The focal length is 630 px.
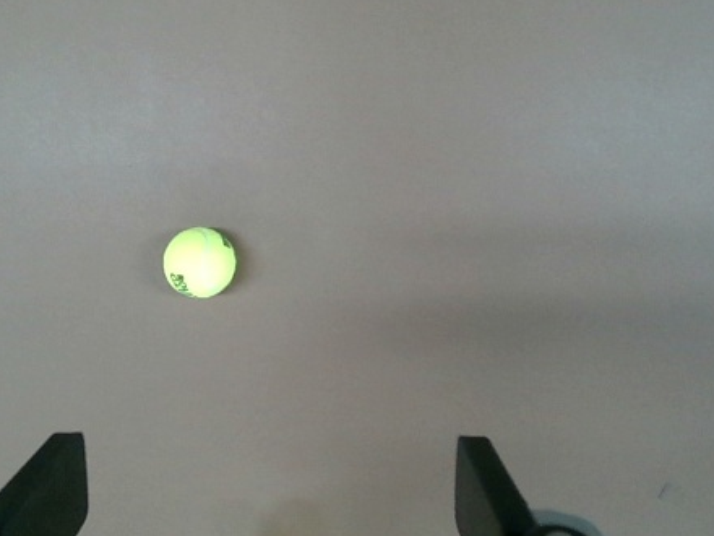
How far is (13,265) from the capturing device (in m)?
0.616

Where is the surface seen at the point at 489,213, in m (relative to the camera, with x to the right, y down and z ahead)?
(0.133, -0.055, 0.645)

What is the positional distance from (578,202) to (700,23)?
21.2 centimetres

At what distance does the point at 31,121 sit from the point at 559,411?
2.024 feet

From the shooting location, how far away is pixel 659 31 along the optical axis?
63.2 cm

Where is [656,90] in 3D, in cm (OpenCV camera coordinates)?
(29.8, -17.8, 64.0)

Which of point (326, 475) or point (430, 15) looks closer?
point (430, 15)

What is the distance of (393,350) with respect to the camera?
2.161ft

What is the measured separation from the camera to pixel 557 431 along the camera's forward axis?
0.684 m

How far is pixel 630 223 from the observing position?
658 millimetres

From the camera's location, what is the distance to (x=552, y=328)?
66.8 cm

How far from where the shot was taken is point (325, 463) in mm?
672

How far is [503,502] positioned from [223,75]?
559mm

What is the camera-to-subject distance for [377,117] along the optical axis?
0.623 meters

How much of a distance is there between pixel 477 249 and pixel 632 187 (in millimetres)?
168

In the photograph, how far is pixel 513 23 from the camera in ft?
2.032

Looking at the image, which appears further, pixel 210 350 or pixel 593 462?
pixel 593 462

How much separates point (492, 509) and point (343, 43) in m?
0.556

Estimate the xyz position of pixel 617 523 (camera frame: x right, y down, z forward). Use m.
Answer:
(0.277, 0.272, 0.705)

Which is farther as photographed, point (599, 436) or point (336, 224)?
point (599, 436)

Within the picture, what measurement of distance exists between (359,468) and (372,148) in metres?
0.334
